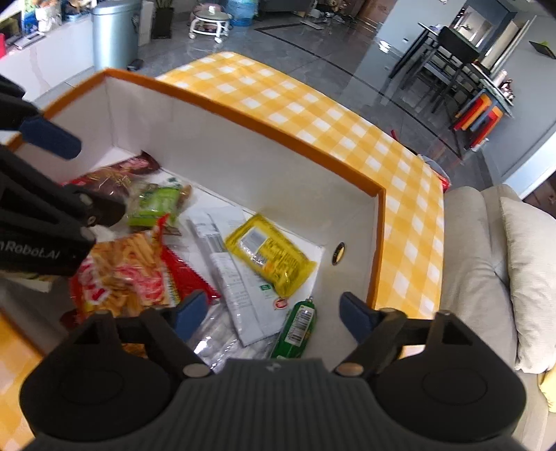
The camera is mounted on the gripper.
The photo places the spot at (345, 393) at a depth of 47 millimeters.
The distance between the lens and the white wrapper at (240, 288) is 213 millimeters.
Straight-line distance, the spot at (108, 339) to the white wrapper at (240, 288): 151 millimeters.
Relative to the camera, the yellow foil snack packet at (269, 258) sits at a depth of 231 millimeters.
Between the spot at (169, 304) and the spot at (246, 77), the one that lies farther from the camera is the spot at (246, 77).
